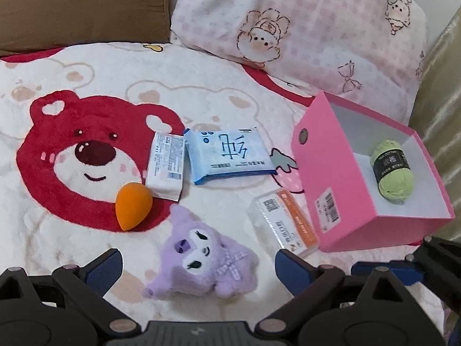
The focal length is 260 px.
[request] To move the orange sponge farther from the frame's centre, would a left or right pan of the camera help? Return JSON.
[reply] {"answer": "right"}
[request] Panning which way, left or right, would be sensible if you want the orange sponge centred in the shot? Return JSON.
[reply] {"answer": "left"}
